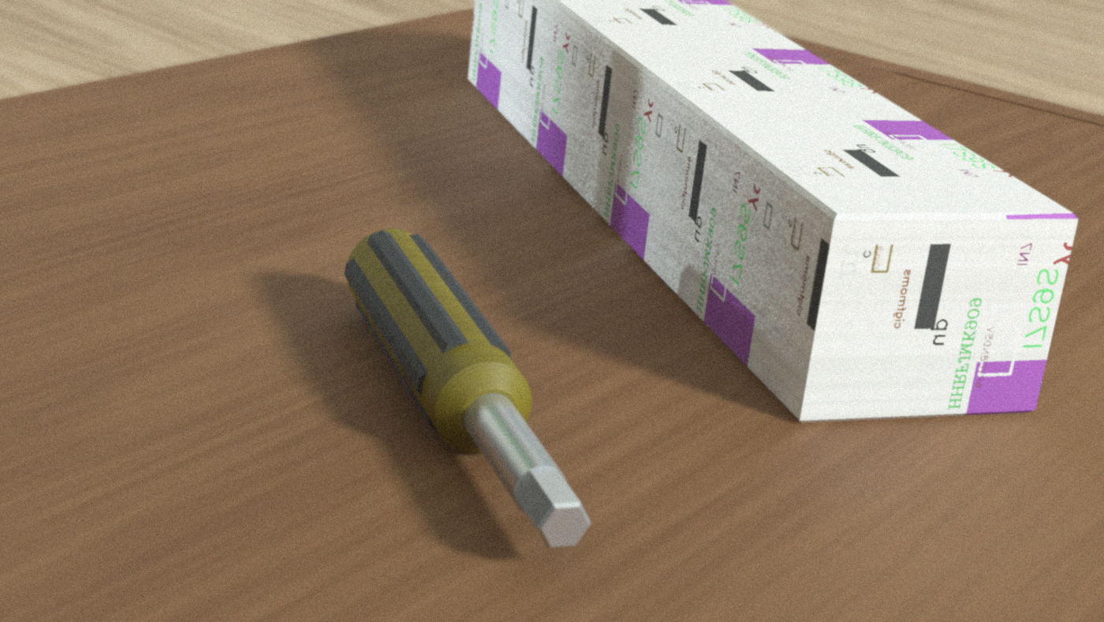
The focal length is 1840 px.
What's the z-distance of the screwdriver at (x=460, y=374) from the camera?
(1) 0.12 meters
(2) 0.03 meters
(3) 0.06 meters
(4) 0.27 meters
(4) 0.27 meters
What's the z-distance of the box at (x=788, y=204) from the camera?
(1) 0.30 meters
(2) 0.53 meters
(1) 0.30 meters
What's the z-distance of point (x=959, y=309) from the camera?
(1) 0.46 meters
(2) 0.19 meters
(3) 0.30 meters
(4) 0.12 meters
(3) 0.30 meters
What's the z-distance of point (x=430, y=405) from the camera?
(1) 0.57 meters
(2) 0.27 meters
(2) 0.27 meters
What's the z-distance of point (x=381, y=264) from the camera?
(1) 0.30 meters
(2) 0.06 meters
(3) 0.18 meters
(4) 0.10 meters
(1) 0.30 meters
